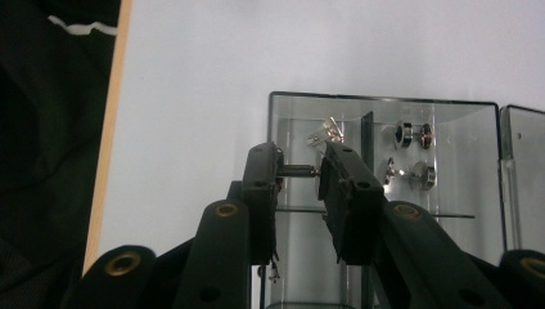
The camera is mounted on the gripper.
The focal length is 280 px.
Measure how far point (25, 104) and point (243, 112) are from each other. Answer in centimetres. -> 17.1 centimeters.
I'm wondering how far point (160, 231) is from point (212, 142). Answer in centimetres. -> 6.6 centimeters.
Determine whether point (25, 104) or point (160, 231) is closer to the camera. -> Point (160, 231).
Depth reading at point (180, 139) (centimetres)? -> 18.7 centimeters.
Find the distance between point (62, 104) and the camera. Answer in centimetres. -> 21.5 centimeters.
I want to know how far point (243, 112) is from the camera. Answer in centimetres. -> 19.0 centimeters.
